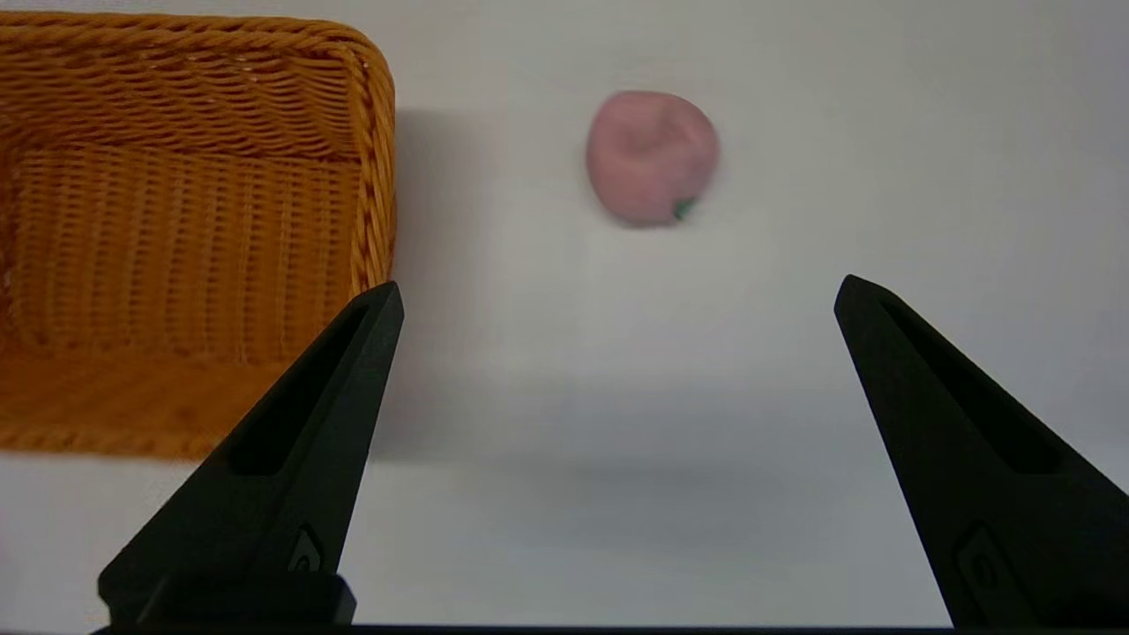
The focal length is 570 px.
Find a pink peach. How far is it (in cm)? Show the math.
Pixel: (653, 156)
Edge pixels: (623, 221), (674, 96)
Size in pixels = √((674 − 623)² + (221 − 96)²) = 135 px
True size ≈ 6.7 cm
Depth = focal length × true size / size in pixels = 570 × 6.7 / 135 = 28.3 cm
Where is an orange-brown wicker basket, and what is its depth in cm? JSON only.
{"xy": [177, 237], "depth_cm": 32.7}
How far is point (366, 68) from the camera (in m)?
0.25
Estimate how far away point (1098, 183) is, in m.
0.31
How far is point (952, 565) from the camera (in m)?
0.09
